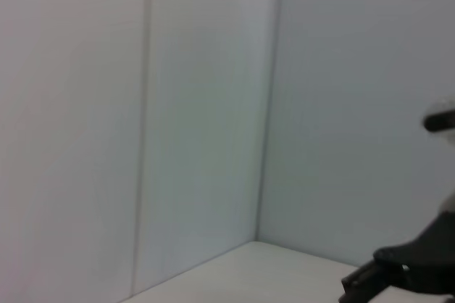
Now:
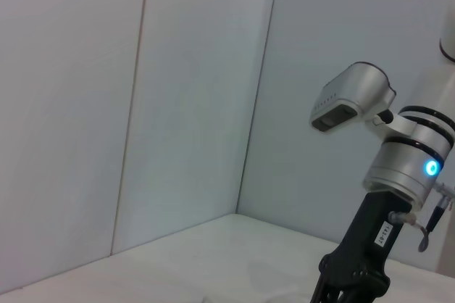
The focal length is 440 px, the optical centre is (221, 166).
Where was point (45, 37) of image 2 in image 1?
[54, 96]
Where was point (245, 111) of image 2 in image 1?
[258, 138]
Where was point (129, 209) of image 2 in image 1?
[146, 250]
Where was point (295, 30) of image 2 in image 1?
[302, 55]
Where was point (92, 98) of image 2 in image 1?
[103, 147]
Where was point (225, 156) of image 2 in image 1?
[241, 185]
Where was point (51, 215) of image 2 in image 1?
[69, 265]
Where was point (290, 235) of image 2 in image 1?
[312, 261]
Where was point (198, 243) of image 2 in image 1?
[218, 277]
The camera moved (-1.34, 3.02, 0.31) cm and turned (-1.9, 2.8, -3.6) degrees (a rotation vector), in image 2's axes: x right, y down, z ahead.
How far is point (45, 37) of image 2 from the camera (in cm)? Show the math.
Match in image 1: (54, 96)
Lens distortion: small
Without the rotation = (54, 96) rotated by (1.9, -2.8, 3.6) degrees = (33, 68)
Parallax in y = 68 - 37 = 31 px
Pixels from centre = 68 - 166 = -98 px
Depth = (focal length × move down - pixels from centre × move ahead) / parallax = (440 × 3.02 - (-98) × 0.31) / 31 = (1328.8 - (-30.38)) / 31 = 1359.18 / 31 = 43.8 cm
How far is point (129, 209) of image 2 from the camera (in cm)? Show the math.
Match in image 1: (146, 250)
Lens distortion: small
Without the rotation = (146, 250) rotated by (1.9, -2.8, 3.6) degrees = (119, 230)
Parallax in y = 230 - 209 = 21 px
Pixels from centre = 230 - 166 = 64 px
Depth = (focal length × move down - pixels from centre × move ahead) / parallax = (440 × 3.02 - 64 × 0.31) / 21 = (1328.8 - 19.84) / 21 = 1308.96 / 21 = 62.3 cm
